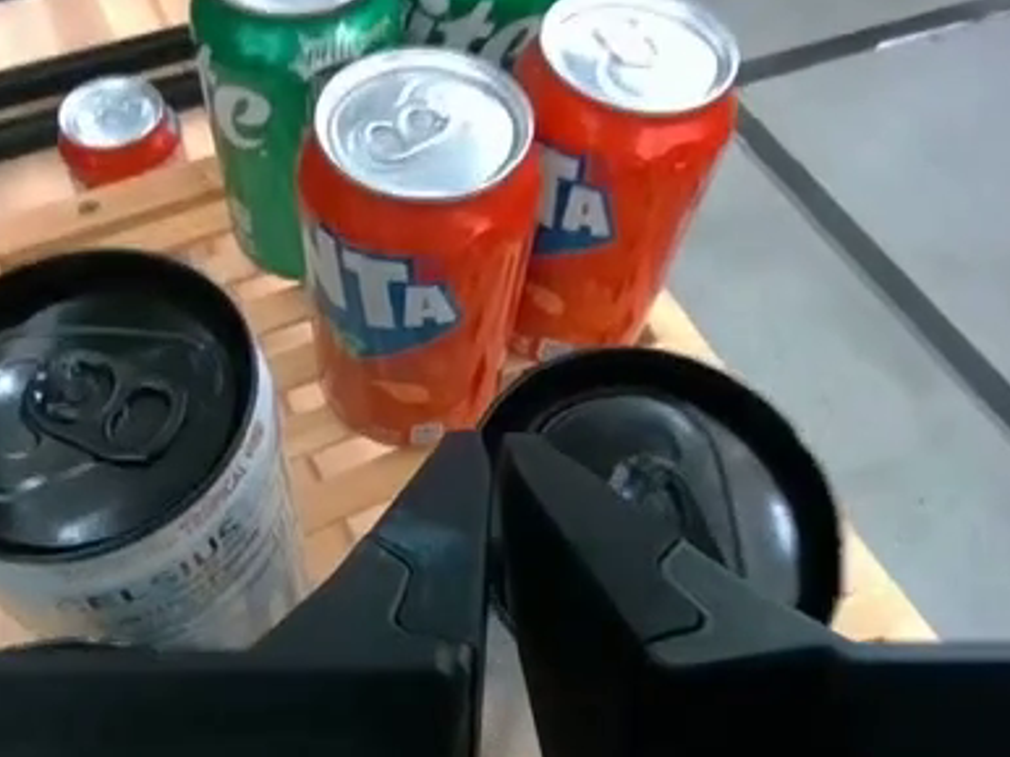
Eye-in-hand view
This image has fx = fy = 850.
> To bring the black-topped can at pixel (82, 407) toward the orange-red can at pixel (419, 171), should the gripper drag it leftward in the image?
no
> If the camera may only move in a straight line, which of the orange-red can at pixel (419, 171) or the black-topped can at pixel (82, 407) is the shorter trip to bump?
the black-topped can
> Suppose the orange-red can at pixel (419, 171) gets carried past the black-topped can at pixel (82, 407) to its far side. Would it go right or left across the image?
left
